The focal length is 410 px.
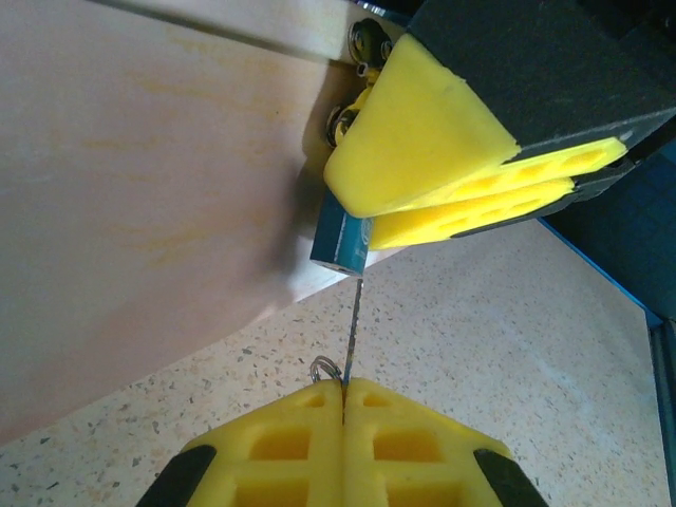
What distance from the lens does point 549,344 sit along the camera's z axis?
36.7cm

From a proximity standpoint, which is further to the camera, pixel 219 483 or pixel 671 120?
pixel 671 120

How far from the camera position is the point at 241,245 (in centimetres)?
10.2

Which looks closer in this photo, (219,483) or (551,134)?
(219,483)

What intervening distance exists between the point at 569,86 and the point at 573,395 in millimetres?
318

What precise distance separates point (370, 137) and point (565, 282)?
50.3cm

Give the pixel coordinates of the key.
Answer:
[354,317]

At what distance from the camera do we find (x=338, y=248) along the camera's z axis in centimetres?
9.7

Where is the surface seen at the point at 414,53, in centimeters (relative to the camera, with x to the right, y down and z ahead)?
(1.6, -4.2, 8.5)

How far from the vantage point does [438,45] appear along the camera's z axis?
8.5 cm

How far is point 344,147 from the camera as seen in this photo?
3.68 inches

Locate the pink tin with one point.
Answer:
(157, 157)

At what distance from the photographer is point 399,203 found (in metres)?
0.09

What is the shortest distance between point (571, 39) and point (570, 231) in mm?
687

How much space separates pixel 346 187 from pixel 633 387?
1.427ft

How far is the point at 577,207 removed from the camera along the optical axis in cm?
66.8

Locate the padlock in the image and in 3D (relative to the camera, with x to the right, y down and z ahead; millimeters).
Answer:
[340,240], at (1, -3, 97)

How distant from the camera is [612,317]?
503mm

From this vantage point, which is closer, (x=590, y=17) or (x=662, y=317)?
(x=590, y=17)

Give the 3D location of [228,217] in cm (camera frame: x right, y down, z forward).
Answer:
(-2.5, -0.8, 9.4)
